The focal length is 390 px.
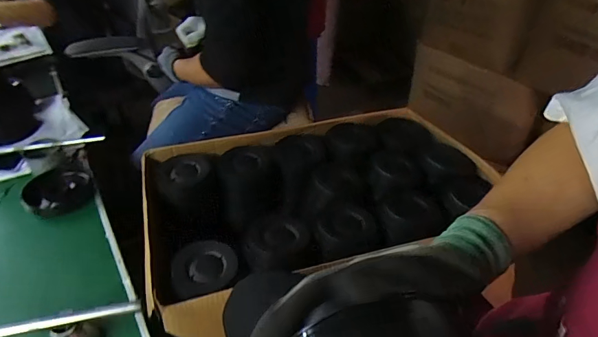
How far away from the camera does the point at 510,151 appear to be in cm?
166.4

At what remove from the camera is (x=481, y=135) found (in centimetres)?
167.7

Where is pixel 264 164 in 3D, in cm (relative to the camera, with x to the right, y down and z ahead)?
(-7.5, -1.0, 84.8)

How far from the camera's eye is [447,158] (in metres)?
0.881

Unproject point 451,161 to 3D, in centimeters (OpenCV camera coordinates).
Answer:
(34.6, -1.6, 87.3)

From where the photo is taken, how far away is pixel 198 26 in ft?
3.705

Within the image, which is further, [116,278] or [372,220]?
[372,220]

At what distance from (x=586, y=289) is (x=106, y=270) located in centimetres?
63.6

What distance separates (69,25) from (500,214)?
60.83 inches

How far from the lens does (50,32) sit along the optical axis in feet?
4.481

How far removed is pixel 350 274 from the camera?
225mm

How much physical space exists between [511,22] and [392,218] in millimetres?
1178

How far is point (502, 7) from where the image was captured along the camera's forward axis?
1.446m

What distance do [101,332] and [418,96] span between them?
1719 millimetres

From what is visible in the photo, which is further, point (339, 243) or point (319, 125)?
point (319, 125)

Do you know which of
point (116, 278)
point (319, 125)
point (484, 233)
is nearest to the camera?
point (484, 233)

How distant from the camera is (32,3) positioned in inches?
48.73

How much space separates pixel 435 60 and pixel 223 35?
1.054 m

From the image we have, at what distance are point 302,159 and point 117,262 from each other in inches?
16.67

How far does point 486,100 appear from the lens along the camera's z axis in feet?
5.376

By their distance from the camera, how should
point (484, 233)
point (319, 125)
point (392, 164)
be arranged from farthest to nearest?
point (319, 125), point (392, 164), point (484, 233)

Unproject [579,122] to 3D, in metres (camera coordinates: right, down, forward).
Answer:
(0.237, -0.039, 0.325)
